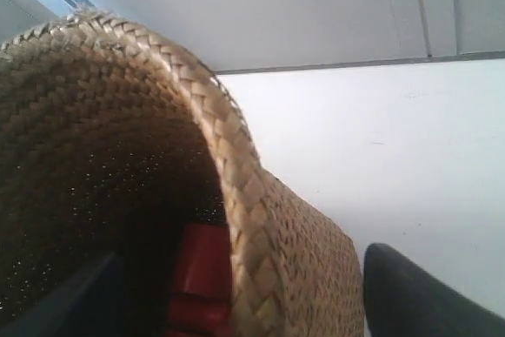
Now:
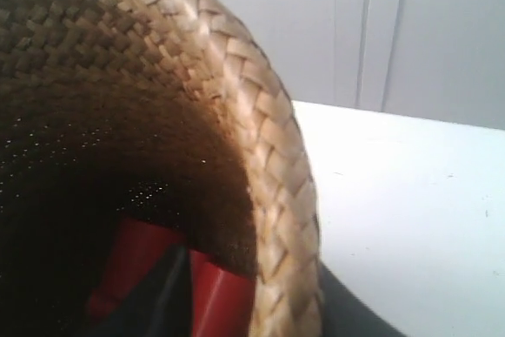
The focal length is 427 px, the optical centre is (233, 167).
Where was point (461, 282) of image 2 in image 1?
out of view
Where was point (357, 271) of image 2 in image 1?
[409, 249]
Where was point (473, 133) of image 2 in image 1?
out of view
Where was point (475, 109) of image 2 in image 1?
out of view
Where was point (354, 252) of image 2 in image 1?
[403, 229]
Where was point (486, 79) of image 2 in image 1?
out of view
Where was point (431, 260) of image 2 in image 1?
[497, 228]
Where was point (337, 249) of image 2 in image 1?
[384, 227]
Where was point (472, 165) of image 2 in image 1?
out of view
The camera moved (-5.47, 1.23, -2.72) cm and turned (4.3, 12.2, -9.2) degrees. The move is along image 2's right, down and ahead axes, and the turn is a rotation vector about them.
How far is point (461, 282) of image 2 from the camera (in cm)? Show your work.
Same point in image 1: out of view, so can't triangulate
Estimated depth ≈ 33.0 cm
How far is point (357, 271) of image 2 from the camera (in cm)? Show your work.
Same point in image 1: (409, 249)
Lens distortion: small
Corrected for the turn = (409, 249) rotated by (-4.3, -12.2, 9.2) degrees = (296, 296)
Parallax in x = 296 - 357 = -61 px
Pixels from centre = 296 - 233 = 63 px
Depth = (focal length · move right - pixels from centre · move ahead) / parallax = (427 · (-5.47) - 63 · (-2.72)) / (-61) = (-2335.69 - (-171.36)) / (-61) = -2164.33 / (-61) = 35.5 cm
